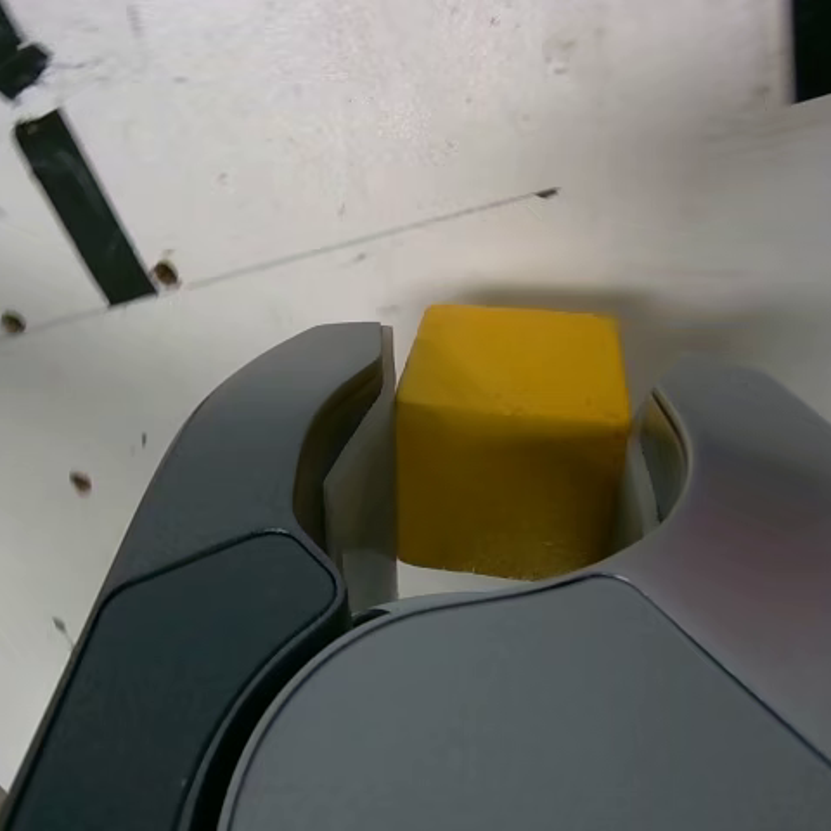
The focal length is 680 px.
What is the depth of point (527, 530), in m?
0.11
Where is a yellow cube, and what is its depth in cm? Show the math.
Pixel: (513, 442)
Edge pixels: (396, 437), (625, 449)
Apparent span = √((625 − 396)² + (449 − 437)²) = 229 px
True span ≈ 3.5 cm
Depth = focal length × true span / apparent span = 680 × 3.5 / 229 = 10.4 cm
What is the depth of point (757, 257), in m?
0.15
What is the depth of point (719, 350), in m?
0.16
